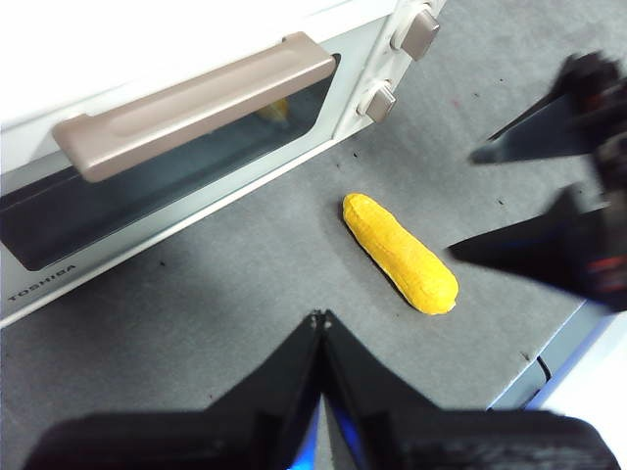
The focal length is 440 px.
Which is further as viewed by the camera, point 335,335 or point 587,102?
point 587,102

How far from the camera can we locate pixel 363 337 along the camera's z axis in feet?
1.242

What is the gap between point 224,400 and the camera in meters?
0.082

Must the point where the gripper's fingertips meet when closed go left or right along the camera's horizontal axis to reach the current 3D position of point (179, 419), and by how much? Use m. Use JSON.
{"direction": "left", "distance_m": 0.019}

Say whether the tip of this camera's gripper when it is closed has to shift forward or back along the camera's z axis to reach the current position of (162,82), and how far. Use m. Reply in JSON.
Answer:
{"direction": "forward", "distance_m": 0.074}

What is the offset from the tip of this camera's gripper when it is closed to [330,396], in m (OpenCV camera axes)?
(0.001, 0.009, -0.017)

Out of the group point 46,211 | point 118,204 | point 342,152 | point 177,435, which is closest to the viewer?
point 177,435

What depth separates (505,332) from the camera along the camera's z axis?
1.363 feet

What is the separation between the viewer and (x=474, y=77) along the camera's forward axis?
55.4cm

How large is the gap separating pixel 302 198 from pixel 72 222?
21.0cm

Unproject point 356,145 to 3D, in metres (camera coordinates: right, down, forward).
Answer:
(0.037, -0.094, 0.465)

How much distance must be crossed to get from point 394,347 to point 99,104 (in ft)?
0.958

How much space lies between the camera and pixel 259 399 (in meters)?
0.081

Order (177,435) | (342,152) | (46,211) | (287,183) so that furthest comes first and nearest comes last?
(342,152), (287,183), (46,211), (177,435)

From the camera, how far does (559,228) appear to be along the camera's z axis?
0.214 meters

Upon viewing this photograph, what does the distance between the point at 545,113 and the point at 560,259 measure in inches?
3.60

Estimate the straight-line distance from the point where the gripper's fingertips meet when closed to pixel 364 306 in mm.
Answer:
272

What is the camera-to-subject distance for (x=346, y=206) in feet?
1.343

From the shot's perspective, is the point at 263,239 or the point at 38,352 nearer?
the point at 38,352

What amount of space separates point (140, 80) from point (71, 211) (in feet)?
0.318

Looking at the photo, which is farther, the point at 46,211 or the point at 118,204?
the point at 118,204

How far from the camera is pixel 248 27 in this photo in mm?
213

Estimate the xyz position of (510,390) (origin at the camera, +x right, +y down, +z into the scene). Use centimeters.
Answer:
(16.8, 13.7, 39.5)

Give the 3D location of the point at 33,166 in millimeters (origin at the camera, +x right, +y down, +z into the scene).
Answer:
(-125, -30, 195)

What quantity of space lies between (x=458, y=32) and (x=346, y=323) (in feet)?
1.401

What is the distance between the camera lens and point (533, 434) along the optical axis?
5.3cm

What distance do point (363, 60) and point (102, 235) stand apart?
217mm
